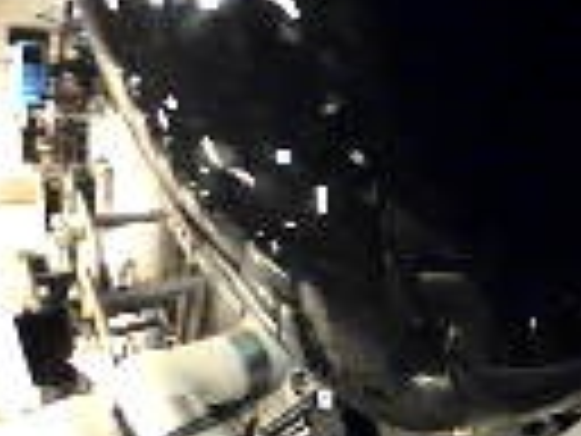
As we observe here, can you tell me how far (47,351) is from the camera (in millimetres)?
1861

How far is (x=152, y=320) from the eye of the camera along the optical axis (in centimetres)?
318.6

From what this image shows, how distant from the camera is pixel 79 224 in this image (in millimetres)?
2310

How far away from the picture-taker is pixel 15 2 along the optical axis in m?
2.951

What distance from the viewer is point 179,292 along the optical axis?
2166 millimetres

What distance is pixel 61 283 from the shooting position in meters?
1.987

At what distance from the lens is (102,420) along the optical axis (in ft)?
1.227
